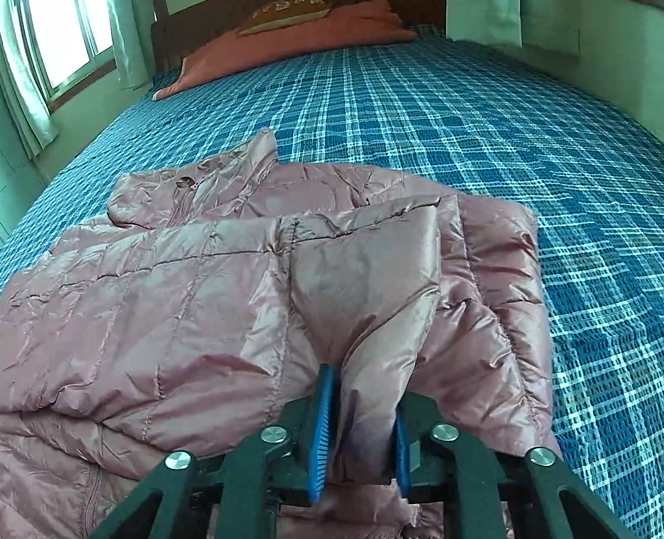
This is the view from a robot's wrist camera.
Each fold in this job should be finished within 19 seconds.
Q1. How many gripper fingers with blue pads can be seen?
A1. There are two gripper fingers with blue pads.

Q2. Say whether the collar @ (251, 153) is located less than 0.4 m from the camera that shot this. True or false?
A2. true

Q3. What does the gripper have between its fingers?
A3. Part of a shiny pink puffer jacket

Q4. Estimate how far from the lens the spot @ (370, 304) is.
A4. 0.116 m

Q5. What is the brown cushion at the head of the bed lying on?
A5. An orange-red pillow

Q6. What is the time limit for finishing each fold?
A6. 19 seconds

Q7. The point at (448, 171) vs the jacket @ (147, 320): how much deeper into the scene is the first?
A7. 0.117 m

